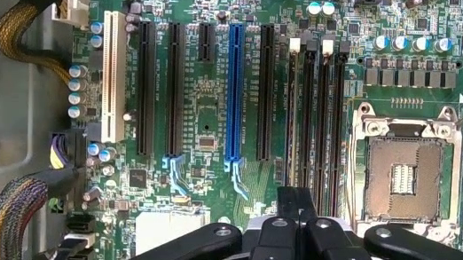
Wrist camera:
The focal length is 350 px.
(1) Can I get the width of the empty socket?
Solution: Approximately 48 millimetres.
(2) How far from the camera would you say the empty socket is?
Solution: About 238 millimetres from the camera.
